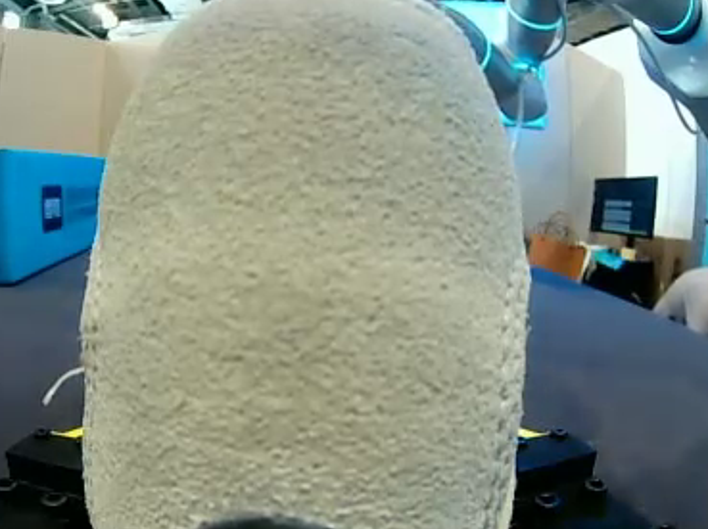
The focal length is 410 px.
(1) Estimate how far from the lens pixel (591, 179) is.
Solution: The distance between the lens and pixel (591, 179) is 2.40 metres.
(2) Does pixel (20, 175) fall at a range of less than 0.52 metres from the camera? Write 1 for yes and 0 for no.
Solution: 1
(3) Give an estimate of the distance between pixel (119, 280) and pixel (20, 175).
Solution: In the real scene, pixel (119, 280) and pixel (20, 175) are separated by 0.42 metres, point to point.
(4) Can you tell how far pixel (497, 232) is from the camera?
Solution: The z-distance from the camera to pixel (497, 232) is 0.05 metres.
